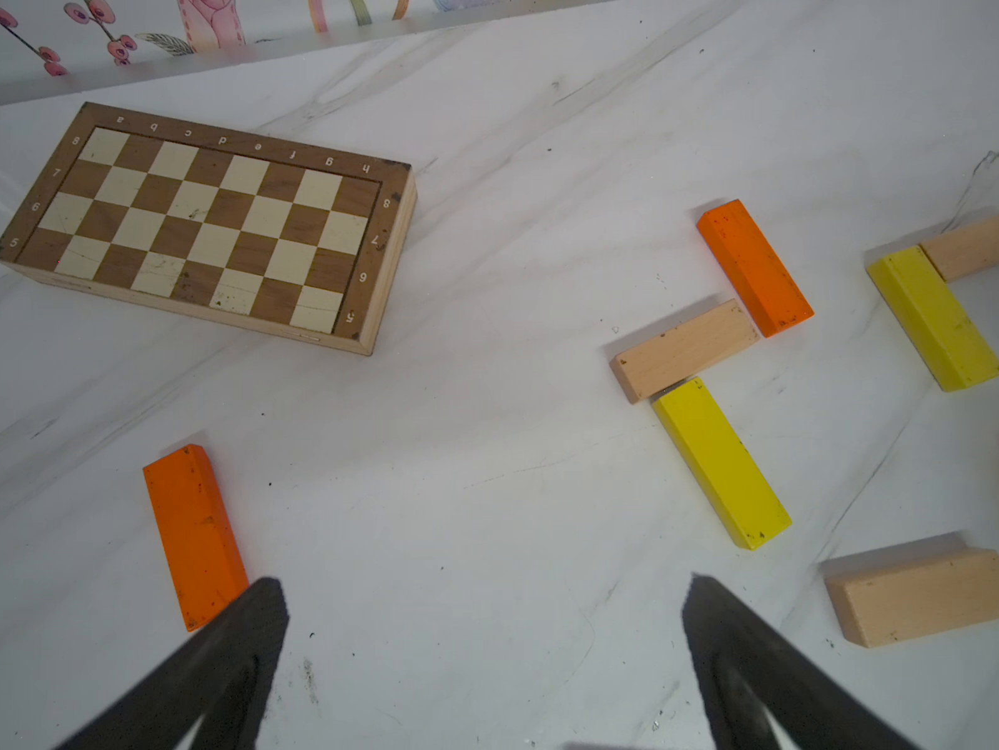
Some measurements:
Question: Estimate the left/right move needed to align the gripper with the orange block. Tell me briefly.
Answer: Something like 6.3 inches left.

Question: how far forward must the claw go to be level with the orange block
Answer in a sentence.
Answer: I'd say 4.1 inches.

